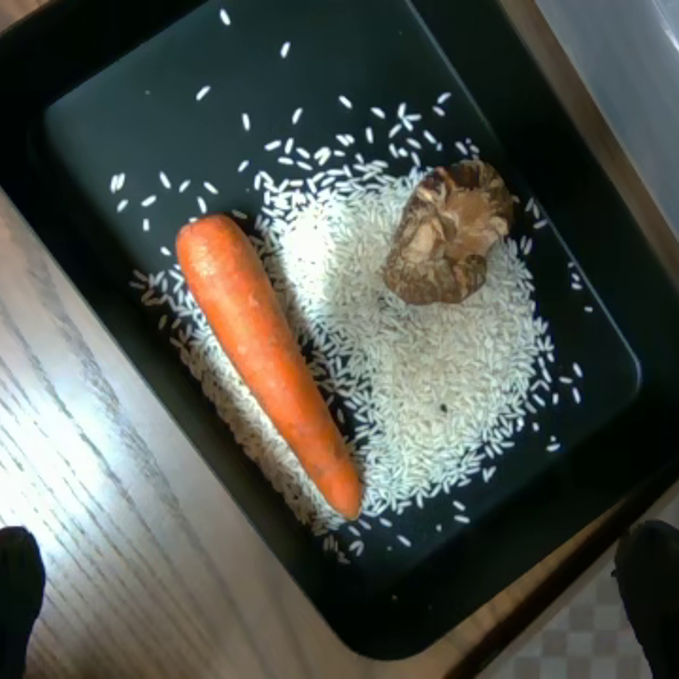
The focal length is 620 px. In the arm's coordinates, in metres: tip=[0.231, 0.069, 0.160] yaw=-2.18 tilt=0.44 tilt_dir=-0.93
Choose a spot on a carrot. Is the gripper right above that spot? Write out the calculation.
Carrot: at (274, 380)
Going straight down, the gripper lands at: (277, 410)
Error right in the picture ≈ -0.001 m
Error up in the picture ≈ 0.012 m
Picture right, in the arm's axes = (cos(yaw), sin(yaw)) = (cos(-2.18), sin(-2.18)) = (-0.572, -0.820)
Picture up, in the arm's axes = (-sin(yaw), cos(yaw)) = (0.820, -0.572)
Move = error right × picture right + error up × picture up = -0.001 × (-0.572, -0.820) + 0.012 × (0.820, -0.572) = (0.010, -0.006) m
Target = tip + move = (0.231, 0.069) + (0.010, -0.006) = (0.241, 0.063) m
Length of the move = √(0.010² + (-0.006)²) = 0.012 m
Lined up (within 0.02 m)? 0.012 < 0.02, so yes
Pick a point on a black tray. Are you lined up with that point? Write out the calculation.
Black tray: at (104, 114)
Going straight down, the gripper lands at: (277, 410)
Error right in the picture ≈ -0.069 m
Error up in the picture ≈ 0.118 m
Picture right, in the arm's axes = (cos(yaw), sin(yaw)) = (cos(-2.18), sin(-2.18)) = (-0.572, -0.820)
Picture up, in the arm's axes = (-sin(yaw), cos(yaw)) = (0.820, -0.572)
Move = error right × picture right + error up × picture up = -0.069 × (-0.572, -0.820) + 0.118 × (0.820, -0.572) = (0.136, -0.011) m
Target = tip + move = (0.231, 0.069) + (0.136, -0.011) = (0.367, 0.058) m
Length of the move = √(0.136² + (-0.011)²) = 0.136 m
Lined up (within 0.02 m)? 0.136 ≥ 0.02, so no
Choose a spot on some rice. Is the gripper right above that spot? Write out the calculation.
Rice: at (442, 359)
Going straight down, the gripper lands at: (277, 410)
Error right in the picture ≈ 0.073 m
Error up in the picture ≈ 0.018 m
Picture right, in the arm's axes = (cos(yaw), sin(yaw)) = (cos(-2.18), sin(-2.18)) = (-0.572, -0.820)
Picture up, in the arm's axes = (-sin(yaw), cos(yaw)) = (0.820, -0.572)
Move = error right × picture right + error up × picture up = 0.073 × (-0.572, -0.820) + 0.018 × (0.820, -0.572) = (-0.027, -0.070) m
Target = tip + move = (0.231, 0.069) + (-0.027, -0.070) = (0.204, -0.001) m
Length of the move = √((-0.027)² + (-0.070)²) = 0.075 m
Lined up (within 0.02 m)? 0.075 ≥ 0.02, so no
